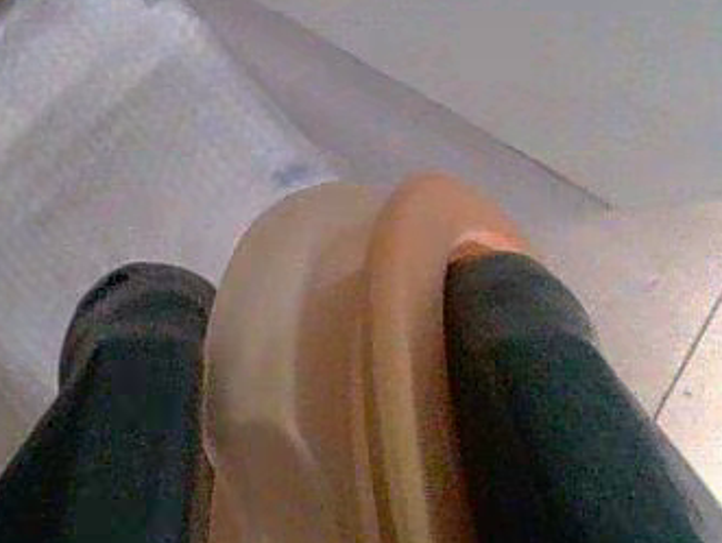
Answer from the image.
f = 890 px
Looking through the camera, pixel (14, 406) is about 25 in away.
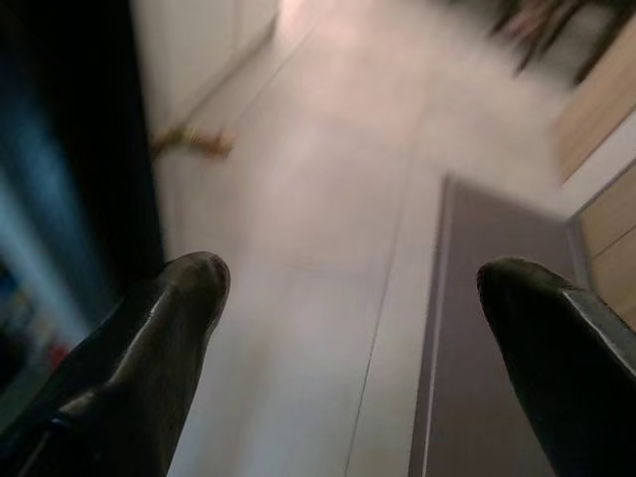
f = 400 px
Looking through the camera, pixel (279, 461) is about 30 in away.
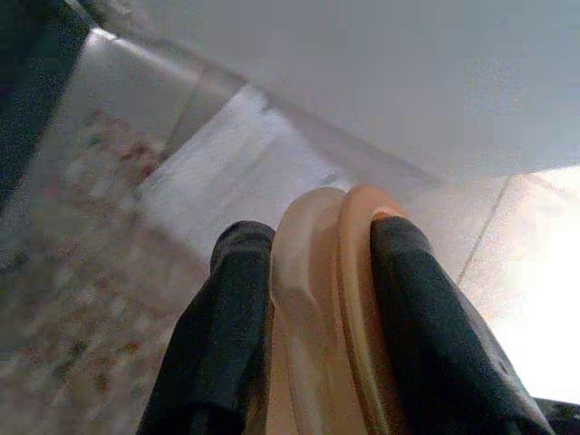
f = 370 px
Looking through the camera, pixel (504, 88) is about 12 in away.
